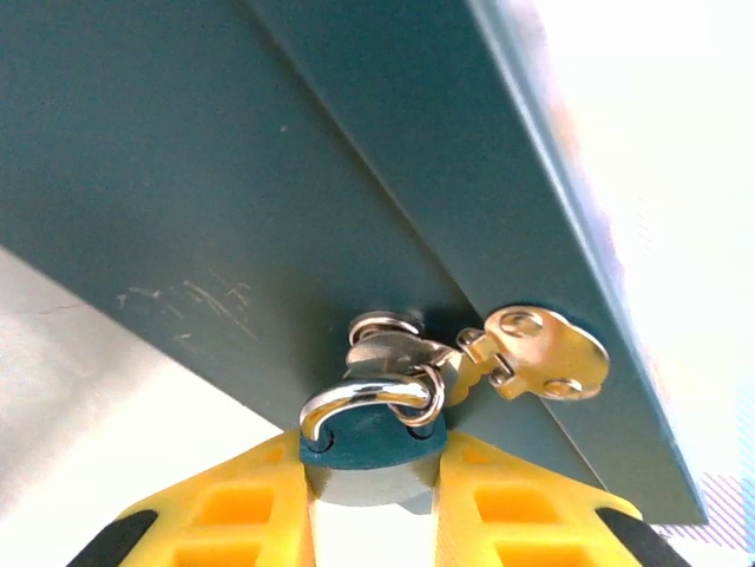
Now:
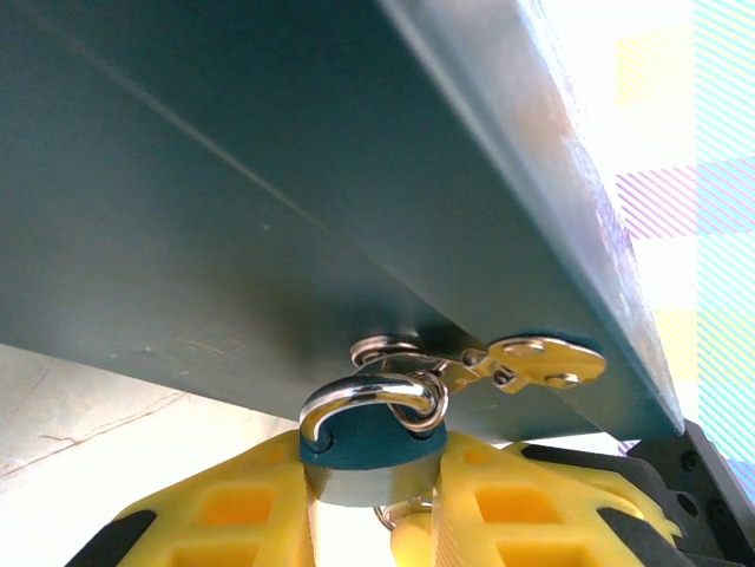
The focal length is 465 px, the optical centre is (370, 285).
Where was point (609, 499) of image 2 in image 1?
on the gripper
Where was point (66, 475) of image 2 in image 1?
hidden
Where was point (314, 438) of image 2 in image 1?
on the gripper
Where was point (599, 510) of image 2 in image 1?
on the gripper
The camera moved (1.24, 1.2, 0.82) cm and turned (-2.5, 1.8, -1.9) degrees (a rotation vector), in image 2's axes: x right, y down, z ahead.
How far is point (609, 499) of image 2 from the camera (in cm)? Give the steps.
Same point in image 1: it moves with the camera, so can't triangulate
Estimated depth ≈ 6.5 cm
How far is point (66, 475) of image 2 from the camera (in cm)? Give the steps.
Same point in image 1: hidden, so can't triangulate
Estimated depth ≈ 10.3 cm
